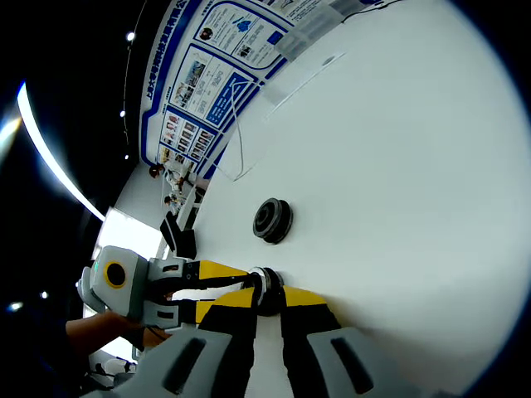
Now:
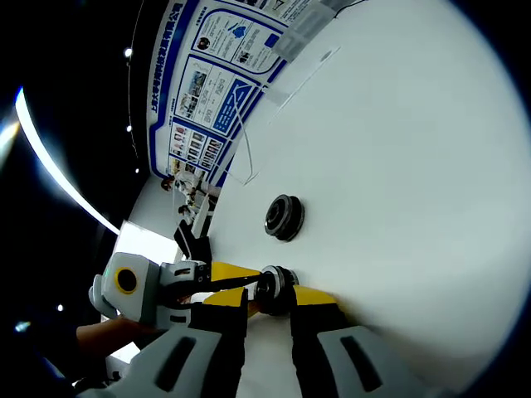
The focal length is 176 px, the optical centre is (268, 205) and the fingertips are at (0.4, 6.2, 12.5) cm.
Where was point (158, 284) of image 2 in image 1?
[146, 280]
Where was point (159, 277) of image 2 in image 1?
[147, 272]
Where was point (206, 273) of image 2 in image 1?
[194, 270]
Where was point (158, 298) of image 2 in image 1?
[146, 293]
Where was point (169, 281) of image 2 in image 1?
[157, 277]
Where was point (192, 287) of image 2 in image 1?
[180, 283]
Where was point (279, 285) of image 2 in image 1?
[266, 286]
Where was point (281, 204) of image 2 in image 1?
[271, 207]
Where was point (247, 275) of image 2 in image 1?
[234, 275]
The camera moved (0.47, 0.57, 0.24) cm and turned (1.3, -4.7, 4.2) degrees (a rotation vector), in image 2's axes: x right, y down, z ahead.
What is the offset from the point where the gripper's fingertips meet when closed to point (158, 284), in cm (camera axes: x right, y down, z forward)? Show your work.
In image 1: (146, 280)
Lens distortion: too large to triangulate
Estimated depth ≈ 14.8 cm
Right of the camera ≈ -11.9 cm
Down from the camera ≈ 8.6 cm
Offset = (right, down, depth) - fingertips = (-11.9, 8.6, 14.8) - (0.4, 6.2, 12.5) = (-12.3, 2.4, 2.3) cm
Would the fingertips close on that exact spot? no
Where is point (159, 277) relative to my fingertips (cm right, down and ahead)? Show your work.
In image 1: (147, 272)
Lens distortion: too large to triangulate
Estimated depth ≈ 15.4 cm
Right of the camera ≈ -12.0 cm
Down from the camera ≈ 7.9 cm
Offset = (right, down, depth) - fingertips = (-12.0, 7.9, 15.4) - (0.4, 6.2, 12.5) = (-12.4, 1.7, 2.9) cm
Would the fingertips close on that exact spot? no
